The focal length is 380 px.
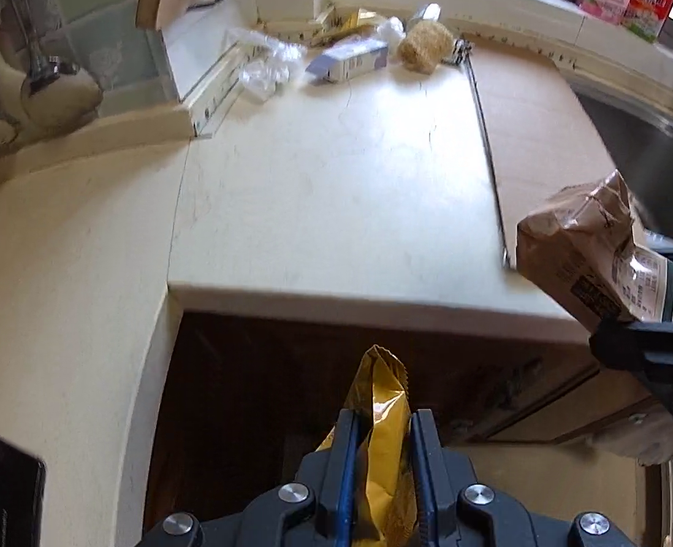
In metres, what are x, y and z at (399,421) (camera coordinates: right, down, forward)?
(0.017, 0.040, 0.096)

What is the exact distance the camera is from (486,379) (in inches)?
14.56

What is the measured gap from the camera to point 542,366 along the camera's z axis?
1.030 feet

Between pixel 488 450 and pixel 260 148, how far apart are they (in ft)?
2.87

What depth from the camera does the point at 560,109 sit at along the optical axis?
396mm

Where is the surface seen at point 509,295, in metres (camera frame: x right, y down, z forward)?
(0.123, 0.013, 0.250)

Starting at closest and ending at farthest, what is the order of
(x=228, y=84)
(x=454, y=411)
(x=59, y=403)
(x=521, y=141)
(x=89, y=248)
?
1. (x=59, y=403)
2. (x=89, y=248)
3. (x=521, y=141)
4. (x=228, y=84)
5. (x=454, y=411)

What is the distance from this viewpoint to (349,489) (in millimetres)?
74

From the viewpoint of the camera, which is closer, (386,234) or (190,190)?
(386,234)

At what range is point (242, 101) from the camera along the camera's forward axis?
0.41 meters

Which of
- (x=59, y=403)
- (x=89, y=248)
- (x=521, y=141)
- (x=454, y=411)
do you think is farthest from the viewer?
(x=454, y=411)

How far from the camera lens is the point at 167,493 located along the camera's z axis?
11.26 inches

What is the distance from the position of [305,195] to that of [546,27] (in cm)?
56.6

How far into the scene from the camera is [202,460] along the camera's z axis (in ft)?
1.25

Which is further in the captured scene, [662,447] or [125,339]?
[662,447]

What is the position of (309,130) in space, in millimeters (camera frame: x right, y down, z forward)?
(-30, -144, 365)

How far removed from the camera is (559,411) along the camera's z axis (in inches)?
19.88

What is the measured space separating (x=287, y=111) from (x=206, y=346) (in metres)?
0.27

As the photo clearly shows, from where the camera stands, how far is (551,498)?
743 millimetres

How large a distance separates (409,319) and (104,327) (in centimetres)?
23.3

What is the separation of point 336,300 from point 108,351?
0.17m

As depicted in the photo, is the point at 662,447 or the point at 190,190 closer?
the point at 190,190

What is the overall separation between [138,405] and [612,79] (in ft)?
2.79
